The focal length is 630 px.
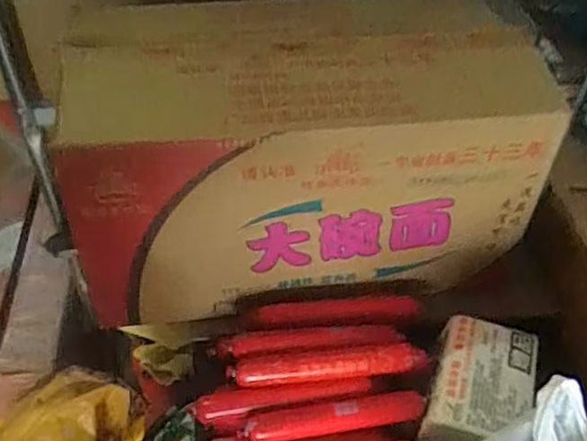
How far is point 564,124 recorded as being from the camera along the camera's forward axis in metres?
0.532

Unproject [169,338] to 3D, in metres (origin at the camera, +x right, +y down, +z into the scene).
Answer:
(-0.187, 0.177, 0.938)

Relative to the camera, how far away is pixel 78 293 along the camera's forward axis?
3.861 feet

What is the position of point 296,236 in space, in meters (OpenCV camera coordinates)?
(0.003, 0.015, 0.596)

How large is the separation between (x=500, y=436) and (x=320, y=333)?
0.196 m

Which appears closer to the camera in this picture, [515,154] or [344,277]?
[515,154]

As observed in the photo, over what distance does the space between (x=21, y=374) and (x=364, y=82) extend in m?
0.966

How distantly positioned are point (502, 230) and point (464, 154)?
119mm

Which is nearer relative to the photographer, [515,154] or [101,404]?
[515,154]

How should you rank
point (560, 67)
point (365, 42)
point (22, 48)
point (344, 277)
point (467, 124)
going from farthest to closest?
point (22, 48), point (560, 67), point (344, 277), point (365, 42), point (467, 124)

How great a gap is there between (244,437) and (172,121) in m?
0.409

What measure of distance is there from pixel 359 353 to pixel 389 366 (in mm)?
30

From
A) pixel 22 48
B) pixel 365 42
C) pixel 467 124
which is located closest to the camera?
pixel 467 124

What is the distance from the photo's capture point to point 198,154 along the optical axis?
0.507 m

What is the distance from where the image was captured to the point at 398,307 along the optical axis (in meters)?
0.628

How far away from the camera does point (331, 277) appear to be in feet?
2.119

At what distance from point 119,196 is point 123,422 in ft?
2.203

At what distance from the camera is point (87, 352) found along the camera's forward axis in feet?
4.432

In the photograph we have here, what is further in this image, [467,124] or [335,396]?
[335,396]

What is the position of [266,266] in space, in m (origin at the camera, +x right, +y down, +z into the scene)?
(-0.027, 0.046, 0.625)

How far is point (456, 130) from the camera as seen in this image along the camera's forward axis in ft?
1.696

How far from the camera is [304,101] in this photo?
0.534 metres

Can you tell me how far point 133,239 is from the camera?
1.889 ft
